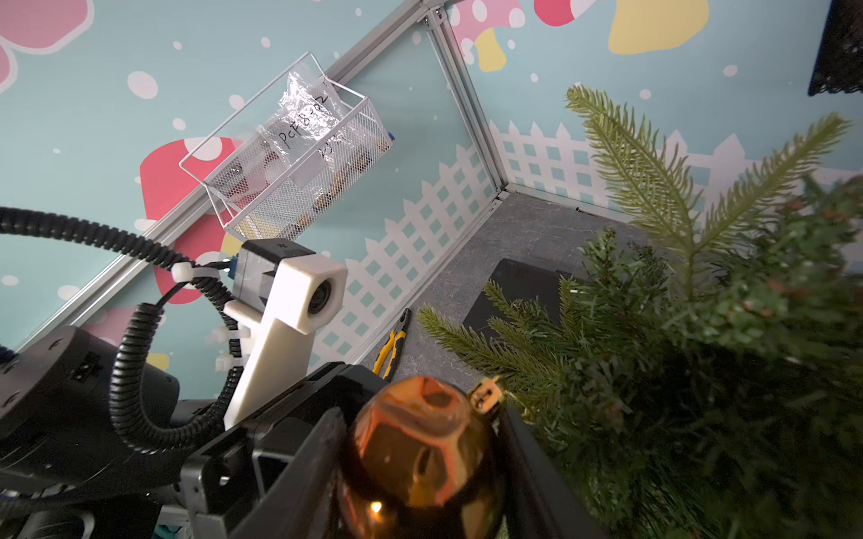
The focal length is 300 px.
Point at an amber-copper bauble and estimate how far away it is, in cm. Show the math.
Position in the image: (420, 481)
Opposite edges: (341, 457), (498, 457)
Span in pixels = 498 − 341 = 157 px
True span ≈ 3.8 cm
Depth = focal length × true span / span in pixels = 300 × 3.8 / 157 = 7.3 cm
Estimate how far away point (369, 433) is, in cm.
7.4
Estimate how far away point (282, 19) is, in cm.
46.0
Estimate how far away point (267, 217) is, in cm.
40.6
